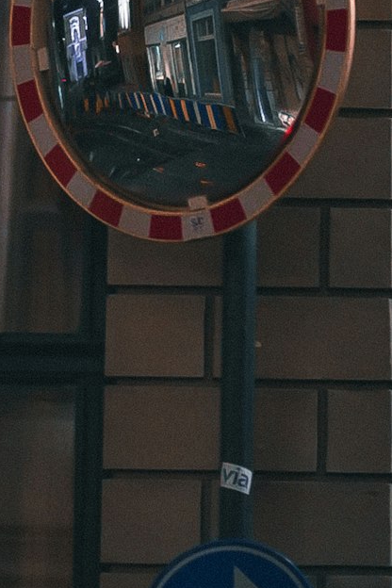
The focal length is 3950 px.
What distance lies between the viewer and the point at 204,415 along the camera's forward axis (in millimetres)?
12132

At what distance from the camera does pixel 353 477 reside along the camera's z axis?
1202 centimetres

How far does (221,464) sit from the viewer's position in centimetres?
1083

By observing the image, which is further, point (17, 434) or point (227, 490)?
point (17, 434)

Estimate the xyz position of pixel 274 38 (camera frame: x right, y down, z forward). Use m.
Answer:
(0.22, -0.71, 10.96)

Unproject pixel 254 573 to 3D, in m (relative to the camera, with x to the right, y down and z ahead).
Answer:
(0.15, 0.70, 9.97)

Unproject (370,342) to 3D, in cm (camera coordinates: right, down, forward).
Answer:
(54, 15, 1216)

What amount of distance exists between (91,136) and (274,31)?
2.43 feet

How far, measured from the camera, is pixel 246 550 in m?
10.0

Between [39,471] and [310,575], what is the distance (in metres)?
1.08

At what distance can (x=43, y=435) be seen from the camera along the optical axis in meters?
12.6

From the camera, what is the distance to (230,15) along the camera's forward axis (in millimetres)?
11017

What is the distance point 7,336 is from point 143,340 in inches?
22.6

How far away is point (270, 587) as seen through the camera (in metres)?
9.97

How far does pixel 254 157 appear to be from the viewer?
1086 centimetres

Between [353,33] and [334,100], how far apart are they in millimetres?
331

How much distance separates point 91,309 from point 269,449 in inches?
34.8

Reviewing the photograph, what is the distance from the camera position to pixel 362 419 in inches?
476

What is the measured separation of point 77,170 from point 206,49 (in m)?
0.57
